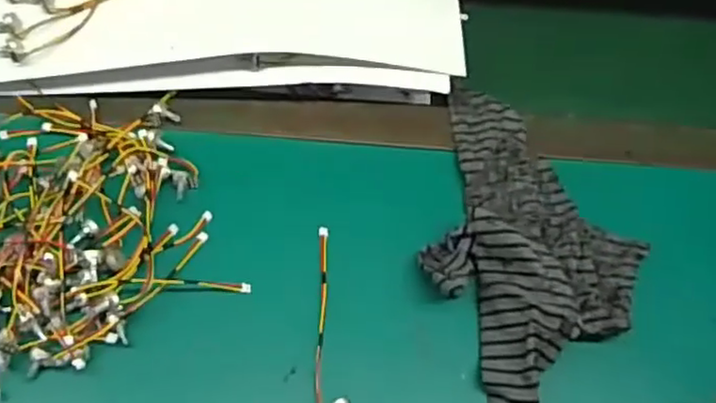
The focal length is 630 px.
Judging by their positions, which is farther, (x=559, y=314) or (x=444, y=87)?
(x=444, y=87)

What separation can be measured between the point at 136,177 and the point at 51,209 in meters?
0.073

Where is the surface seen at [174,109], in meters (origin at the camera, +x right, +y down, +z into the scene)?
(-0.166, -0.083, 0.562)

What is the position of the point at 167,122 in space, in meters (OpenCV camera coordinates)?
(-0.172, -0.071, 0.558)

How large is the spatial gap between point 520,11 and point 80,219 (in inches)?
19.16

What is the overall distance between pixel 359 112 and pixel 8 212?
1.037 feet

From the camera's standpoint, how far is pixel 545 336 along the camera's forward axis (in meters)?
0.467

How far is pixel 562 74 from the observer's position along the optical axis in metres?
0.689

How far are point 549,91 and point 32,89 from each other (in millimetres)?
517

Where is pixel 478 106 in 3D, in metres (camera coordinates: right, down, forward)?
(0.109, -0.087, 0.601)

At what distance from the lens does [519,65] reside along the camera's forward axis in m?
0.700

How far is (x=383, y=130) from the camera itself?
1.945 feet

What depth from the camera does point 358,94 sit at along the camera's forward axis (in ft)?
2.009

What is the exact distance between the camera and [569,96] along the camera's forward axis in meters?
0.691

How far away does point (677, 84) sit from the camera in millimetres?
664

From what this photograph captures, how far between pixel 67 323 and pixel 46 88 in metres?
0.232

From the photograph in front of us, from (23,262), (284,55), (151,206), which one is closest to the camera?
(23,262)

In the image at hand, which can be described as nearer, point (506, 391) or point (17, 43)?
point (506, 391)

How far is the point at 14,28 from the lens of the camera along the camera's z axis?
54.4 cm

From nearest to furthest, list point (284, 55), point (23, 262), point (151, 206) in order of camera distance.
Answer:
point (23, 262) < point (151, 206) < point (284, 55)

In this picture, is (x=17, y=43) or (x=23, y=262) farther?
(x=17, y=43)

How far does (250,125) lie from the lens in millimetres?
584

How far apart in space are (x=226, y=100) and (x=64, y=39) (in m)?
0.151
